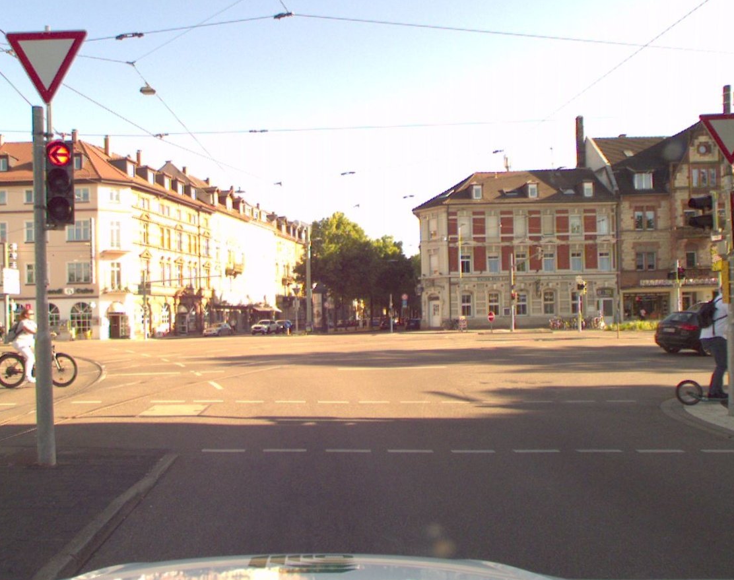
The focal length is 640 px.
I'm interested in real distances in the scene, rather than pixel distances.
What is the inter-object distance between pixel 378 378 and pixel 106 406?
641 cm

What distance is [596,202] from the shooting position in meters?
59.9

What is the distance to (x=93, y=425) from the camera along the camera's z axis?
7852mm

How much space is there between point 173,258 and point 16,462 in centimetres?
6288

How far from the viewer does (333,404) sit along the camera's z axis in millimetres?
10365

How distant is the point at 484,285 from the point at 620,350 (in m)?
36.2

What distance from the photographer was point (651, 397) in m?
11.6

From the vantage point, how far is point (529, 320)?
194ft

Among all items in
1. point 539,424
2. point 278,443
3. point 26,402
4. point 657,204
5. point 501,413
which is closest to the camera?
point 278,443

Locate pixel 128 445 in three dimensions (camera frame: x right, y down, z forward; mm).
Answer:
(-2722, 1738, 6937)

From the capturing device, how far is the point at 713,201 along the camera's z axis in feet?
31.5

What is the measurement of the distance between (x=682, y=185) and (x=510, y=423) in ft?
193

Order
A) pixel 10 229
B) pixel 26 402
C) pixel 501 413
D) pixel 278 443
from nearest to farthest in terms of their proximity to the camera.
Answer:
pixel 278 443
pixel 501 413
pixel 26 402
pixel 10 229

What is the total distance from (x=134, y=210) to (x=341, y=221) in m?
22.5

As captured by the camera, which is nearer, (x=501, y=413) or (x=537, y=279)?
(x=501, y=413)

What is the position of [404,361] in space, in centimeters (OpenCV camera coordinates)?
(98, 210, 1885)

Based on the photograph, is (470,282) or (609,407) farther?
(470,282)

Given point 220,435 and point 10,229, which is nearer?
point 220,435

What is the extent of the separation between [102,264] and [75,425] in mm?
51782

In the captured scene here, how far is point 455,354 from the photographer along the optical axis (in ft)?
71.9

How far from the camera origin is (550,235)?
59.9 m

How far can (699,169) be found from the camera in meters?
64.3

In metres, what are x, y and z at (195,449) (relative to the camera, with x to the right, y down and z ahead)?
(-1.95, 1.77, 6.97)
